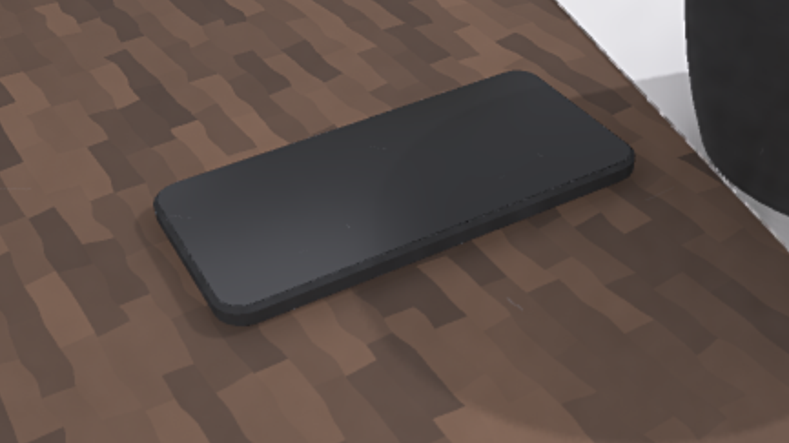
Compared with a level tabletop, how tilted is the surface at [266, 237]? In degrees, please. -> around 0°
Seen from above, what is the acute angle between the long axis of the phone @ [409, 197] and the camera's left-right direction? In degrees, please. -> around 28°
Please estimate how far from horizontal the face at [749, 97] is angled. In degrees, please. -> around 80°
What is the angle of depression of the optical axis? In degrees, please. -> around 38°
